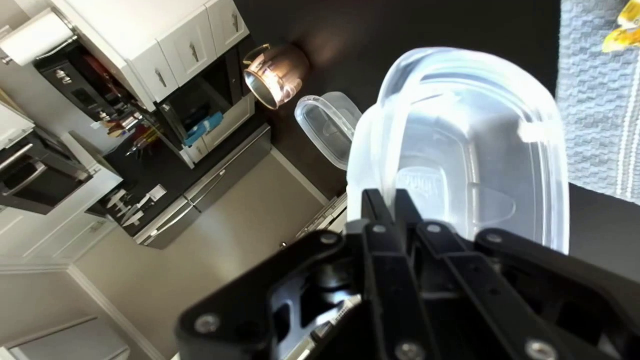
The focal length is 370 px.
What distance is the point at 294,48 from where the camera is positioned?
2.162ft

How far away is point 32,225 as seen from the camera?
299.6 cm

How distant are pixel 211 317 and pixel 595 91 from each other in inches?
14.97

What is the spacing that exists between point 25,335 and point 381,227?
368.5cm

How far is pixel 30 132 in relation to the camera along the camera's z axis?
233.3cm

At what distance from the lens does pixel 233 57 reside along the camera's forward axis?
263.9 cm

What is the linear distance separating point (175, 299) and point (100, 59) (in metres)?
3.410

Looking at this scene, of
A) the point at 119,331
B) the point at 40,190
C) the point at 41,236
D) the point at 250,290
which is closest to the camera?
the point at 250,290

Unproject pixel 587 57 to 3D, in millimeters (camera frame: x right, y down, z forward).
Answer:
(226, -106, 313)

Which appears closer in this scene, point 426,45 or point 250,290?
point 250,290

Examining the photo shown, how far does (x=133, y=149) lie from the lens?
3.960m

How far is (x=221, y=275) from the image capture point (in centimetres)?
481.3

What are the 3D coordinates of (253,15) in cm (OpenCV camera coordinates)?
(-12.8, -31.3, 69.0)

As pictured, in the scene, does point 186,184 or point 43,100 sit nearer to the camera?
point 43,100

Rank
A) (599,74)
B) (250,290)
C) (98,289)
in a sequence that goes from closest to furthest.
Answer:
(250,290) → (599,74) → (98,289)

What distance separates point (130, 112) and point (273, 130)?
1.873m

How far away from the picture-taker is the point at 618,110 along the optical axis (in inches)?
12.83

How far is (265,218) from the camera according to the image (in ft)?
16.480

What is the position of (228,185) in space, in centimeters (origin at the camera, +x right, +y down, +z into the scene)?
(-121.7, 5.7, 478.3)

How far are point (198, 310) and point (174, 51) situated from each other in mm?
2213

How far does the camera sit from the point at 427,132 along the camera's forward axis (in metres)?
0.213

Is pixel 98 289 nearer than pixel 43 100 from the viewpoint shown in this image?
No

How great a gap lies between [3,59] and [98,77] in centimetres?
46.6
